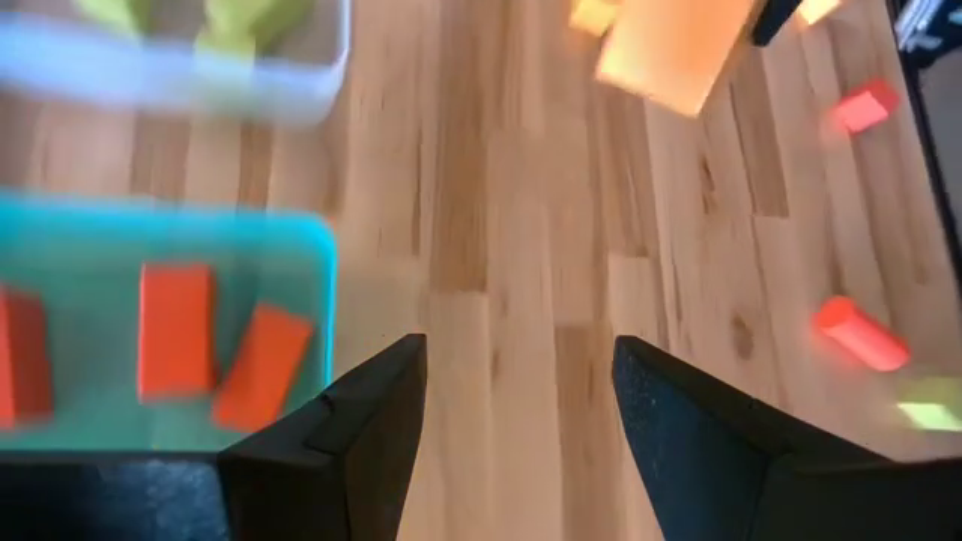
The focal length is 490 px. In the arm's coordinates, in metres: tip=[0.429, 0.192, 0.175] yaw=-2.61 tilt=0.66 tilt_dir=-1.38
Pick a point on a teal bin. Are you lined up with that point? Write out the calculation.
Teal bin: pixel (78, 247)
Spot straight below the gripper: (422, 391)
Error right in the picture: about -0.179 m
Error up in the picture: about 0.068 m
Picture right, in the arm's axes = (cos(yaw), sin(yaw)) = (cos(-2.61), sin(-2.61)) = (-0.862, -0.507)
Picture up, in the arm's axes = (-sin(yaw), cos(yaw)) = (0.507, -0.862)
Move = error right * picture right + error up * picture up = -0.179 * (-0.862, -0.507) + 0.068 * (0.507, -0.862) = (0.189, 0.032) m
New position = tip + move = (0.429, 0.192) + (0.189, 0.032) = (0.618, 0.224) m
Length of the move = sqrt(0.189^2 + 0.032^2) = 0.192 m
Lined up (within 0.02 m)? 0.192 >= 0.02, so no
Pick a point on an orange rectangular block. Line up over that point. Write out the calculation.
Orange rectangular block: pixel (24, 362)
Spot straight below the gripper: (422, 391)
Error right in the picture: about -0.181 m
Error up in the picture: about 0.009 m
Picture right, in the arm's axes = (cos(yaw), sin(yaw)) = (cos(-2.61), sin(-2.61)) = (-0.862, -0.507)
Picture up, in the arm's axes = (-sin(yaw), cos(yaw)) = (0.507, -0.862)
Move = error right * picture right + error up * picture up = -0.181 * (-0.862, -0.507) + 0.009 * (0.507, -0.862) = (0.161, 0.084) m
New position = tip + move = (0.429, 0.192) + (0.161, 0.084) = (0.590, 0.276) m
Length of the move = sqrt(0.161^2 + 0.084^2) = 0.182 m
Lined up to begin with (within 0.02 m)? 0.182 >= 0.02, so no
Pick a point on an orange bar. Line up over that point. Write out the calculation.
Orange bar: pixel (844, 322)
Spot straight below the gripper: (422, 391)
Error right in the picture: about 0.313 m
Error up in the picture: about 0.051 m
Picture right, in the arm's axes = (cos(yaw), sin(yaw)) = (cos(-2.61), sin(-2.61)) = (-0.862, -0.507)
Picture up, in the arm's axes = (-sin(yaw), cos(yaw)) = (0.507, -0.862)
Move = error right * picture right + error up * picture up = 0.313 * (-0.862, -0.507) + 0.051 * (0.507, -0.862) = (-0.244, -0.203) m
New position = tip + move = (0.429, 0.192) + (-0.244, -0.203) = (0.185, -0.011) m
Length of the move = sqrt((-0.244)^2 + (-0.203)^2) = 0.317 m
Lined up to begin with (within 0.02 m)? 0.317 >= 0.02, so no
